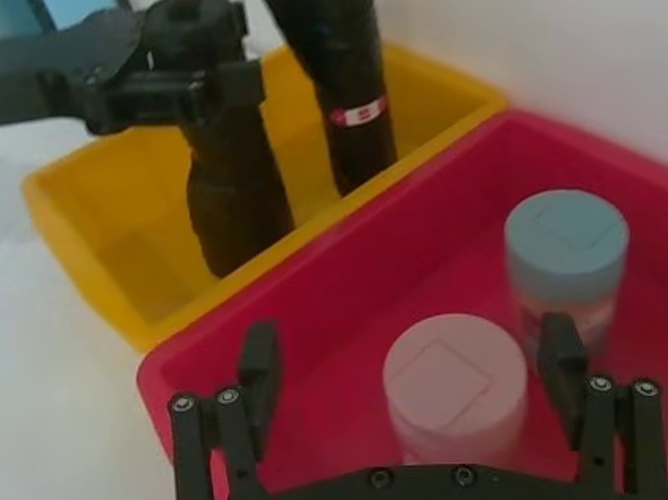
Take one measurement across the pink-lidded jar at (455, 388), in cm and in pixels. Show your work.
Real size ≈ 4.7 cm
Opposite edges: (383, 385), (525, 391)
Size in pixels = sqrt((525 - 383)^2 + (391 - 385)^2) = 142 px
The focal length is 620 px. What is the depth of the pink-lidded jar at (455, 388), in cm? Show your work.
Depth = focal length * real size / size in pixels = 620 * 4.7 / 142 = 20.5 cm
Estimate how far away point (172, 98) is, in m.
0.257
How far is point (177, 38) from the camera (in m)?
0.264
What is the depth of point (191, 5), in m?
0.285
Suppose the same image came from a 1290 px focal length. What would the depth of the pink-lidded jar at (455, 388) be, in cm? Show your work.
Depth = focal length * real size / size in pixels = 1290 * 4.7 / 142 = 42.7 cm
